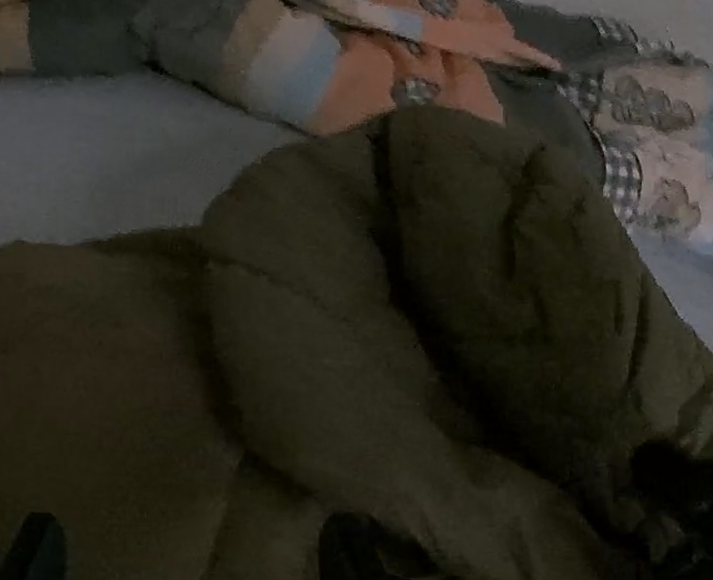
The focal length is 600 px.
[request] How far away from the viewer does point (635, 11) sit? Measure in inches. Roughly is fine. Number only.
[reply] 38
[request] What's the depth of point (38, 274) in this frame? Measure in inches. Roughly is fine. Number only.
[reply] 8
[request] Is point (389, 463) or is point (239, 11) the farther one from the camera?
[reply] point (239, 11)
